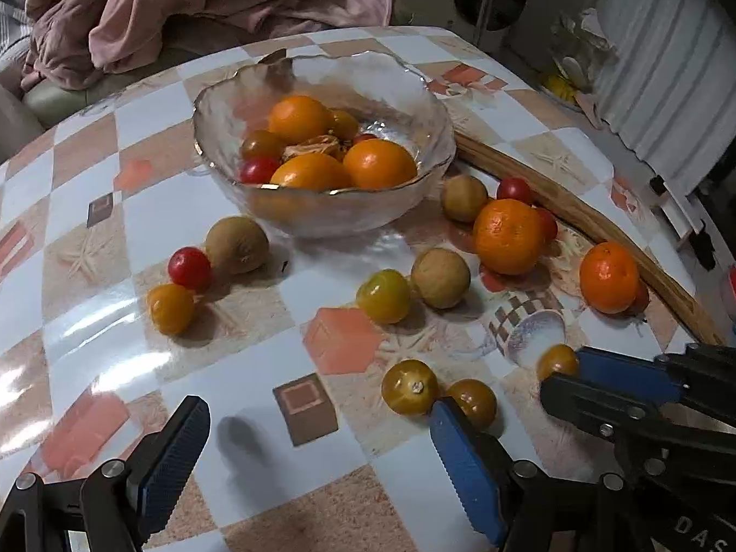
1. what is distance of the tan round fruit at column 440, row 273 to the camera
Estimated at 12.9 centimetres.
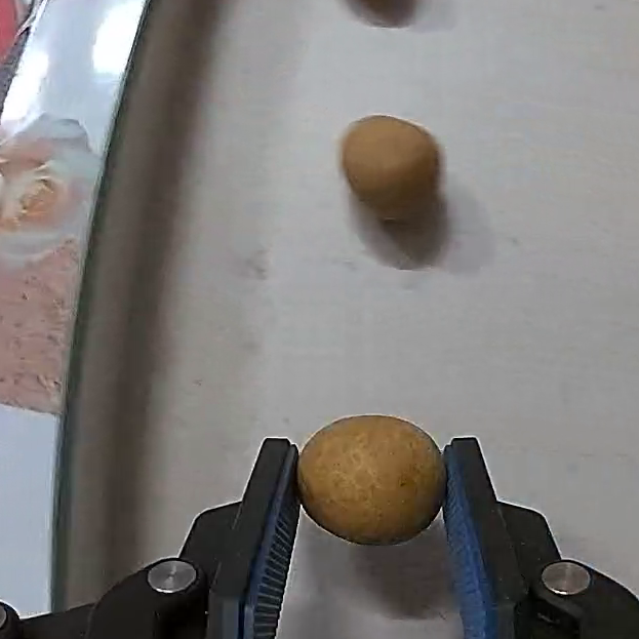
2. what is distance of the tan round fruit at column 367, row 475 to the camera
Estimated at 10.5 centimetres.
